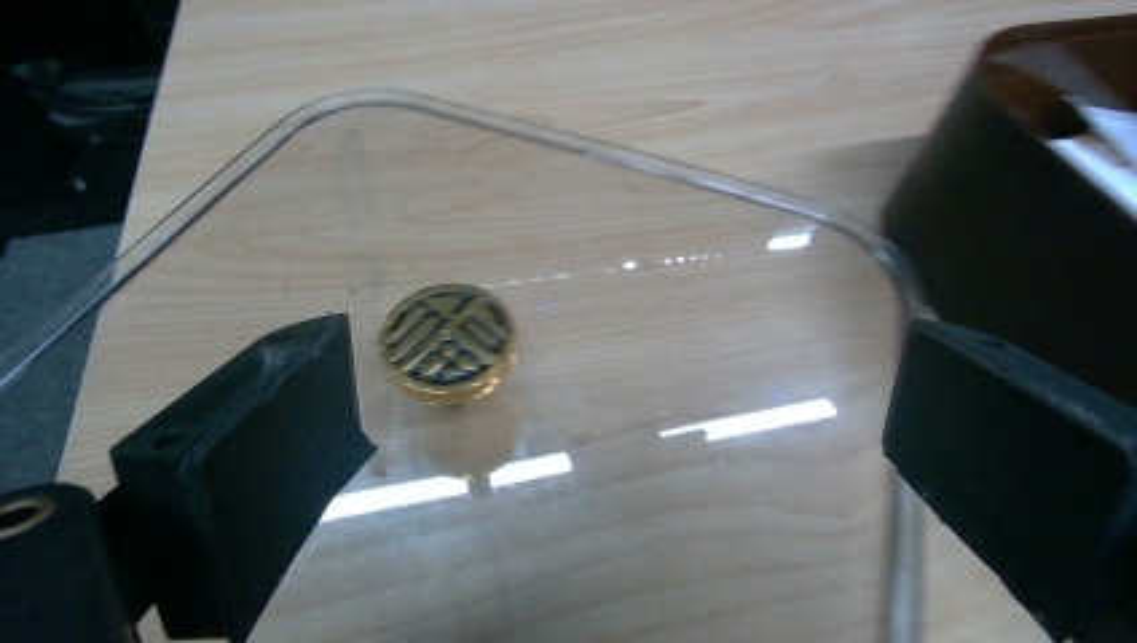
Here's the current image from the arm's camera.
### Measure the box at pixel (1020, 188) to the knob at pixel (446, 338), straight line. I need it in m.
0.160 metres

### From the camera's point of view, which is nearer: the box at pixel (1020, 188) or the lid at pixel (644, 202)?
the box

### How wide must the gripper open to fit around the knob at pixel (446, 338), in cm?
3.2 centimetres

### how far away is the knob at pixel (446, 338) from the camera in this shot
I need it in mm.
142 millimetres

